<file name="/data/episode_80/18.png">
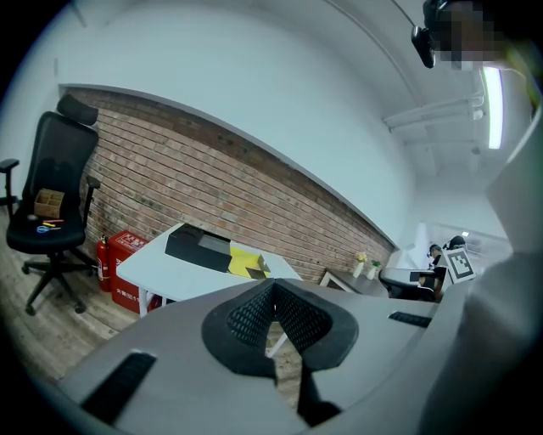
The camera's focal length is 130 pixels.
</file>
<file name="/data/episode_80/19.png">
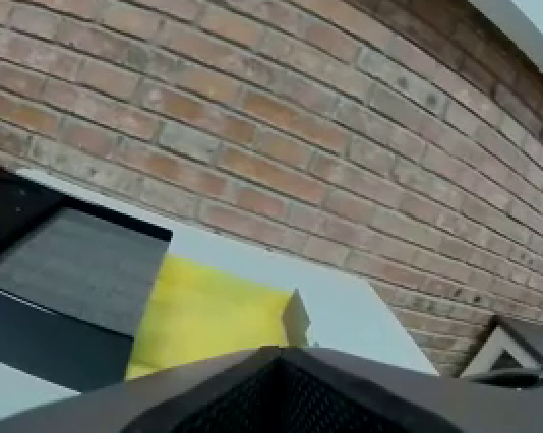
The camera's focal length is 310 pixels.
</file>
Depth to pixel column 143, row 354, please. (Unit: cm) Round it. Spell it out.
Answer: Twenty-eight centimetres
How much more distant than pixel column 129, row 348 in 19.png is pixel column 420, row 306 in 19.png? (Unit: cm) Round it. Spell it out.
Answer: Sixty centimetres
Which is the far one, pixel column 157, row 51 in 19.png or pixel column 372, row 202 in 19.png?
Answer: Pixel column 372, row 202 in 19.png
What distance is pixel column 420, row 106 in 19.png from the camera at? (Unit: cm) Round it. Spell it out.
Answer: Sixty-one centimetres
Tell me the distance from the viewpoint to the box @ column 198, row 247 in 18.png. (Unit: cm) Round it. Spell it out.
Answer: Forty-two centimetres
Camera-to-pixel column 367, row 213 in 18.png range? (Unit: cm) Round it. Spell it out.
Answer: One hundred nineteen centimetres
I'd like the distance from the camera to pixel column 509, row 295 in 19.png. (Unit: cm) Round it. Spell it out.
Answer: Eighty-eight centimetres
